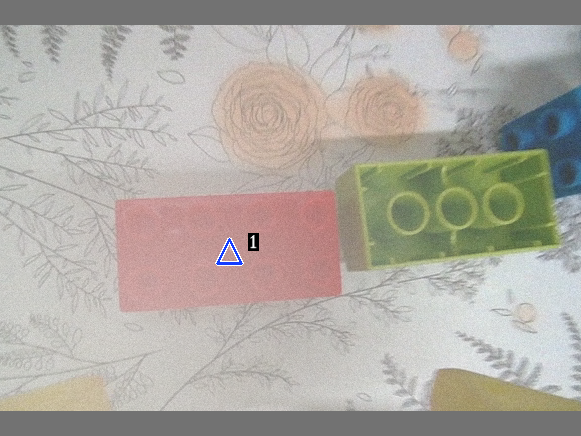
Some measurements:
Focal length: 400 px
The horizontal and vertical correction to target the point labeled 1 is 11 mm to the left and 23 mm up.
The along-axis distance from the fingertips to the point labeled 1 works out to 29 mm.
